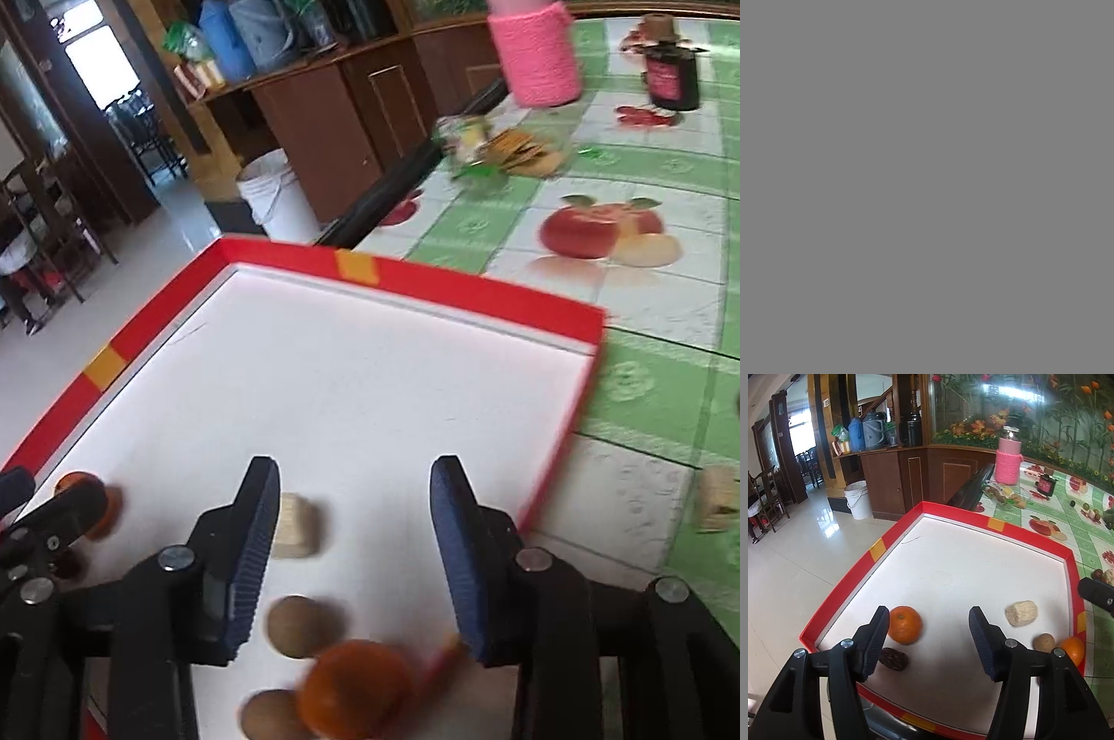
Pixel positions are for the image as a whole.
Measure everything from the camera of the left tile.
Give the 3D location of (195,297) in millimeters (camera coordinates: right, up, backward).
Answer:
(-119, 49, -309)

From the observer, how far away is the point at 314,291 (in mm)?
282

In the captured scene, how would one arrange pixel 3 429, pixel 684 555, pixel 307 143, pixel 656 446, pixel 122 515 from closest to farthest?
pixel 684 555 < pixel 656 446 < pixel 122 515 < pixel 307 143 < pixel 3 429

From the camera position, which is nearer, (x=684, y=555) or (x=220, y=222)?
(x=684, y=555)

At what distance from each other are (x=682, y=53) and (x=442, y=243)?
0.311 metres

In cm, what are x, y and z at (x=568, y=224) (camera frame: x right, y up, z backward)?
(12.3, 8.8, -26.4)

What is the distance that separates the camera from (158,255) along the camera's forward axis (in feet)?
8.397

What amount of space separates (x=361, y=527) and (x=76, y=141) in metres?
3.762

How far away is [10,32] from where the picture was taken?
198.4 cm

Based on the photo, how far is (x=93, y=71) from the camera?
3.191 m

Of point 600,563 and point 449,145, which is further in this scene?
point 449,145

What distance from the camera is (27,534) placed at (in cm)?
12.0

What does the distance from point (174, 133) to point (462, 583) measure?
7.929 feet

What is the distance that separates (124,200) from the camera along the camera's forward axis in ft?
10.221

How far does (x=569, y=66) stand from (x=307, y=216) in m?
1.610

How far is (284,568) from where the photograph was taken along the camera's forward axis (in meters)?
0.171

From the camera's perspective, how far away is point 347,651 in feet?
0.395
